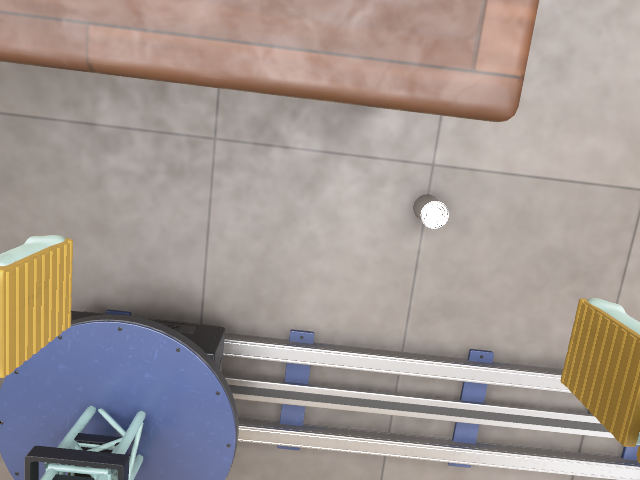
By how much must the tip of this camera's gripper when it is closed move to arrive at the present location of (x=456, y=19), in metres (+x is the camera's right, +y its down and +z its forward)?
(0.115, -0.213, 0.278)

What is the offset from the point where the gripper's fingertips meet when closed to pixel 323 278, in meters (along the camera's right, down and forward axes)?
(0.007, 0.067, 1.144)

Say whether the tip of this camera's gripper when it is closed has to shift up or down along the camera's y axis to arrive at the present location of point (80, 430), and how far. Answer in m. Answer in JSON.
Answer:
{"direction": "down", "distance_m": 0.335}

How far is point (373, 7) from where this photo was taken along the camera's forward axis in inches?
18.64

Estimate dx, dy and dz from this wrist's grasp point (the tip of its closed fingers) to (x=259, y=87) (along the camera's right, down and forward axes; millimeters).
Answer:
(-55, -160, 294)

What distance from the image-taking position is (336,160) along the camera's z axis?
4.194ft

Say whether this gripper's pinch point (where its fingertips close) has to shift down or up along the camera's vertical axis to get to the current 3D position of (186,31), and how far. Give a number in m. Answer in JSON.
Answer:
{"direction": "up", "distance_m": 0.203}

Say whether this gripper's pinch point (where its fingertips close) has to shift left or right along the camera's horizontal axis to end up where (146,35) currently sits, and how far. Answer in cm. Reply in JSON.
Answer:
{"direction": "left", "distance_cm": 14.9}

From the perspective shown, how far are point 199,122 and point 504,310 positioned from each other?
0.849m

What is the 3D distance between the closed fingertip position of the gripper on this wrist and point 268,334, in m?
1.201

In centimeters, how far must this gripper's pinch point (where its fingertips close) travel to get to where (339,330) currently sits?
119.2

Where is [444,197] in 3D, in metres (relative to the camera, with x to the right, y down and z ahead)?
(0.289, -0.099, 1.300)

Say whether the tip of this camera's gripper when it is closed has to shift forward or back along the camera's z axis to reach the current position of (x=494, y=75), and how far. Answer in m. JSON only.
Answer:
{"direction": "forward", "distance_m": 0.288}

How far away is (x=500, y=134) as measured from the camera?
49.90 inches

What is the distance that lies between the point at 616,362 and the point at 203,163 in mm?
1183

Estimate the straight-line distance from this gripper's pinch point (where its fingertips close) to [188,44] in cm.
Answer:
35.9

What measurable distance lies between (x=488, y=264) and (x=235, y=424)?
68.6 centimetres

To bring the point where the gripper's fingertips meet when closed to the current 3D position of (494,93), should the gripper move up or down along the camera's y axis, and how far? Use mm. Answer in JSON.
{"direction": "up", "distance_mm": 154}

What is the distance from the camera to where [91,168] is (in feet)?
4.195

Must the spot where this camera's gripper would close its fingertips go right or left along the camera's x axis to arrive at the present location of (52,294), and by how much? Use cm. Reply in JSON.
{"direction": "left", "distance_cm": 8.8}
